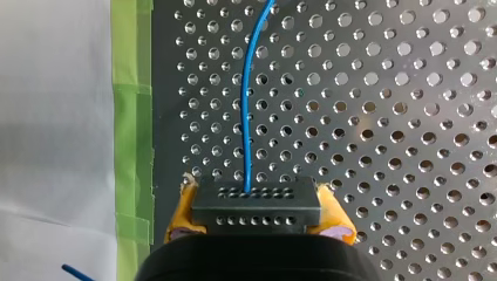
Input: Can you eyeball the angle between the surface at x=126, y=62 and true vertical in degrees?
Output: 85
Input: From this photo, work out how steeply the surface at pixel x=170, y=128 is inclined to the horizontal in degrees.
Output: 6
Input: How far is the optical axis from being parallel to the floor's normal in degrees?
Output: 26
